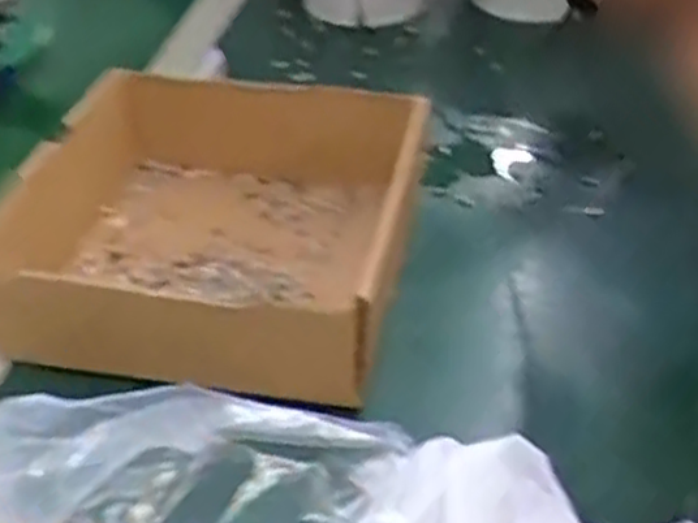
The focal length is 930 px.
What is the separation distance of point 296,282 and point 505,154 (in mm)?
199

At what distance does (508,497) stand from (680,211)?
0.34m

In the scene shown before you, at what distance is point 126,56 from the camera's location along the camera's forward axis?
1.06m

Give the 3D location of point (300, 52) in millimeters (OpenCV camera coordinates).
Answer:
(-40, -170, 757)

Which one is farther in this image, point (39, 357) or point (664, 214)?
point (664, 214)

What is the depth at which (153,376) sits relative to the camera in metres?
0.47

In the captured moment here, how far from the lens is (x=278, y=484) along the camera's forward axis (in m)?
0.38

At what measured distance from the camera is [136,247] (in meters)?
0.56

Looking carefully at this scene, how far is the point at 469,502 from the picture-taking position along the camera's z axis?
1.208ft

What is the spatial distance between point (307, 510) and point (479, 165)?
0.31 m

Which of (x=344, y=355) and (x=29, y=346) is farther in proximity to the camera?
(x=29, y=346)

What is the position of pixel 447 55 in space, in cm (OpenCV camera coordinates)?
(8.2, -17.3, 78.0)

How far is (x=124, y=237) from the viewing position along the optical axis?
566mm

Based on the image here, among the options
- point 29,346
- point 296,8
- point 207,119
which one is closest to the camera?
point 29,346

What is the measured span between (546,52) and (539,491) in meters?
0.42

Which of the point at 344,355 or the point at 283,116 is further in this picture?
the point at 283,116

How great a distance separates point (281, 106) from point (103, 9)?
1.724ft

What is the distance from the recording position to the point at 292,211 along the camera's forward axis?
22.71 inches

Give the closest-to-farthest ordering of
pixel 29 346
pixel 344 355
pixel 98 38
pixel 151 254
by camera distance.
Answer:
pixel 344 355, pixel 29 346, pixel 151 254, pixel 98 38

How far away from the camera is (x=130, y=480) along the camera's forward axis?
37.1cm

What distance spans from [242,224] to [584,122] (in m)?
0.29

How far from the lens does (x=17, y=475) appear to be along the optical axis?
35.9 centimetres

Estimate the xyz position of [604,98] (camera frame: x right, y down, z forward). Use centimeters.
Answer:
(18.1, -11.6, 65.9)
